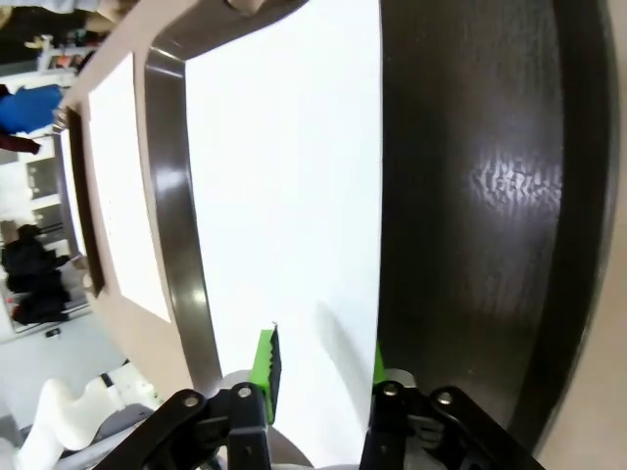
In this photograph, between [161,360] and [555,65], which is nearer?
[555,65]

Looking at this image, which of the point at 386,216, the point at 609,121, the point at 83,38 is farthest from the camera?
the point at 83,38

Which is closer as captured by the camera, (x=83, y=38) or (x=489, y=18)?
(x=489, y=18)

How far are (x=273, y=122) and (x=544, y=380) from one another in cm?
18.0

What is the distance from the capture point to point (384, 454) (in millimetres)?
76

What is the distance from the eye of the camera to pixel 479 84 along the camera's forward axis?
11.1cm

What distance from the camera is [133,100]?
325 mm

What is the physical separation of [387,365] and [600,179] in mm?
132

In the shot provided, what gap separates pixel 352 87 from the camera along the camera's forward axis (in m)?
0.136

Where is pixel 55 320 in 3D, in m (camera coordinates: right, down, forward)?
(-3.077, 0.887, 3.294)

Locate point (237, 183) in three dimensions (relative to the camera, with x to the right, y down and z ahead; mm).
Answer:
(-50, -39, 216)

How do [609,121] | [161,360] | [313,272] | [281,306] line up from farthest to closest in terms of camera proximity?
[161,360] > [281,306] > [313,272] > [609,121]

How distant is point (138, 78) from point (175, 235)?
0.183 m

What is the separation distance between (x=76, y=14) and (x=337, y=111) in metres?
2.425

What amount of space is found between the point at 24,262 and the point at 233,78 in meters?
4.175

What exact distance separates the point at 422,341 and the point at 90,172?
0.594 m

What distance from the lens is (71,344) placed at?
3.547m

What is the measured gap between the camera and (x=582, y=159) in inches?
3.61

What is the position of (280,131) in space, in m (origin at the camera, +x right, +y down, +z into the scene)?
(-0.019, -0.059, 0.178)

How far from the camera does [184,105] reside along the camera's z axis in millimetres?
241

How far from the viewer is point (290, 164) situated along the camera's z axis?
7.01 inches

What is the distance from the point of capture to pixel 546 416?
0.392 feet
